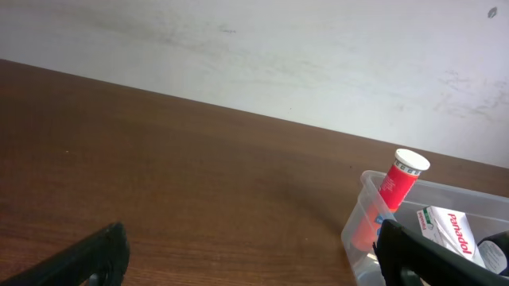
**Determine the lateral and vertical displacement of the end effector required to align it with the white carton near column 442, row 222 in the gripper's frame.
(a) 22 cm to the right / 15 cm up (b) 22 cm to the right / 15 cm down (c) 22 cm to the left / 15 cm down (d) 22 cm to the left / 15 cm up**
(b)

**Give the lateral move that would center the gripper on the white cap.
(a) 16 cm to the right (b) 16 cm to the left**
(a)

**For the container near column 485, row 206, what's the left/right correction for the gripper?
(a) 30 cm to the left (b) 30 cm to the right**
(b)

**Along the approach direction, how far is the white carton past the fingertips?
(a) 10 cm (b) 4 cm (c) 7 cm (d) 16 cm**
(d)

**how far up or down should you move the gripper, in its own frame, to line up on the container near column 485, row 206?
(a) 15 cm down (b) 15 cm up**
(a)

